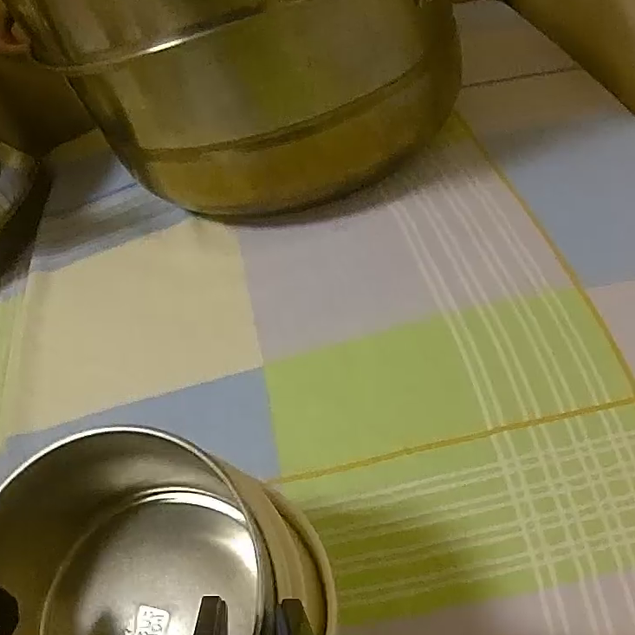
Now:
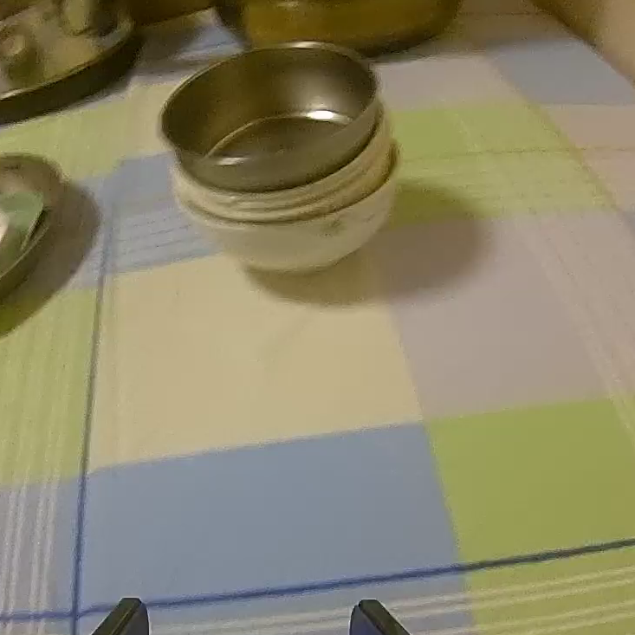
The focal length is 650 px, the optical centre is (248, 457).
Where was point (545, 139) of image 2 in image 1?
[597, 380]
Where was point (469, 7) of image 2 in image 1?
[470, 74]
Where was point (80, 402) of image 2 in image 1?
out of view
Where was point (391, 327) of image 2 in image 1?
out of view
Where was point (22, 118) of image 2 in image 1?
out of view
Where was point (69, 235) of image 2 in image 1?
out of view
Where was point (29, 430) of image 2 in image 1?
out of view
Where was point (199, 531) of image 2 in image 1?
out of view
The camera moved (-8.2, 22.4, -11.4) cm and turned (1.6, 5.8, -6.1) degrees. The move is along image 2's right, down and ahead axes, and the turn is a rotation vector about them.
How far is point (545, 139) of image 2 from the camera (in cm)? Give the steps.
Match in image 1: (597, 380)
Lens distortion: too large to triangulate
Depth ~ 40.5 cm
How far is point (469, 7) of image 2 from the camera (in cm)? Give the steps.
Match in image 1: (470, 74)
Lens distortion: too large to triangulate
Depth ~ 55.7 cm
